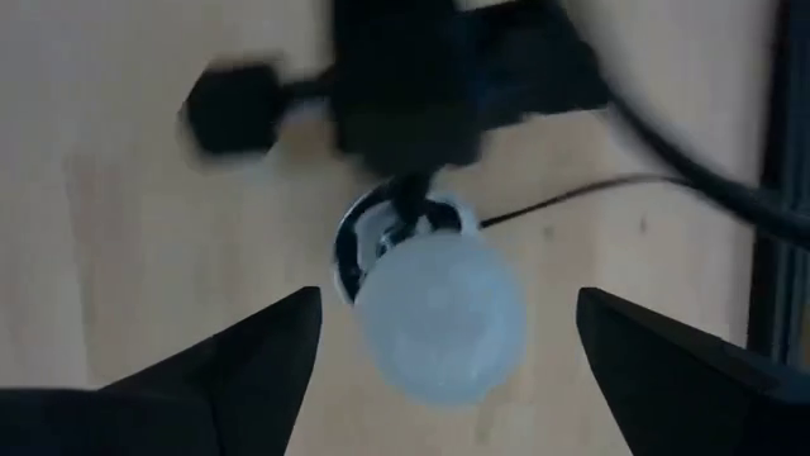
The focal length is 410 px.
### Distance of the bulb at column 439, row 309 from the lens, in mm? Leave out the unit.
133

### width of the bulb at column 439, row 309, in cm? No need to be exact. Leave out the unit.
5

